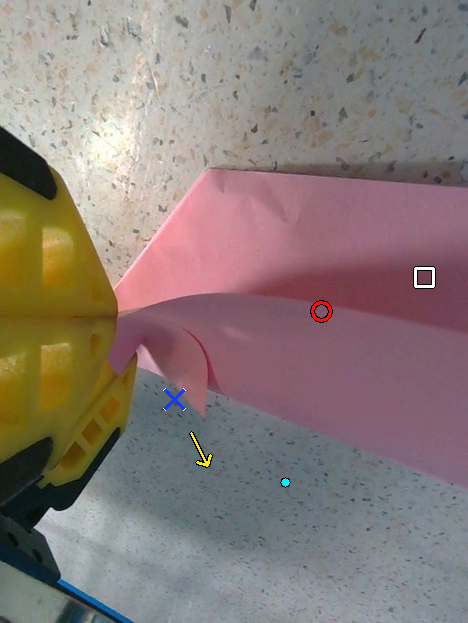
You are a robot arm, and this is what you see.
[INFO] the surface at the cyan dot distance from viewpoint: 21 cm.
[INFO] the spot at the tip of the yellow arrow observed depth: 23 cm.
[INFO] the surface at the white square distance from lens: 12 cm.
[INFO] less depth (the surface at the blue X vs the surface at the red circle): The surface at the red circle.
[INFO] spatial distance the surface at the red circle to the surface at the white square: 4 cm.
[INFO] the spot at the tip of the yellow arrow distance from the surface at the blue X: 6 cm.
